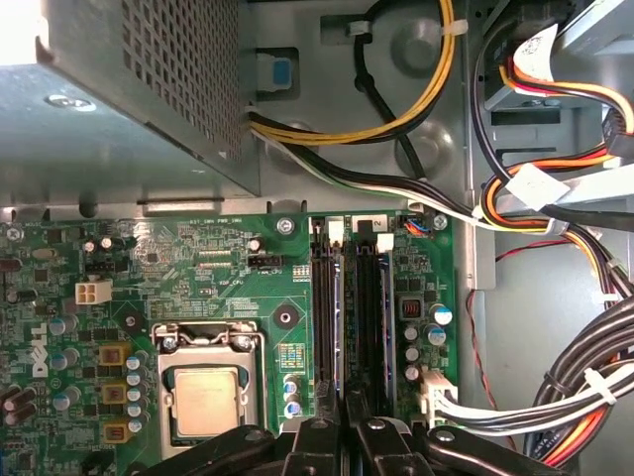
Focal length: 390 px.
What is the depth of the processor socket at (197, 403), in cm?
18.0
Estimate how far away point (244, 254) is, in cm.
18.7
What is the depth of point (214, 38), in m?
0.122
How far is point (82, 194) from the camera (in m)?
0.165
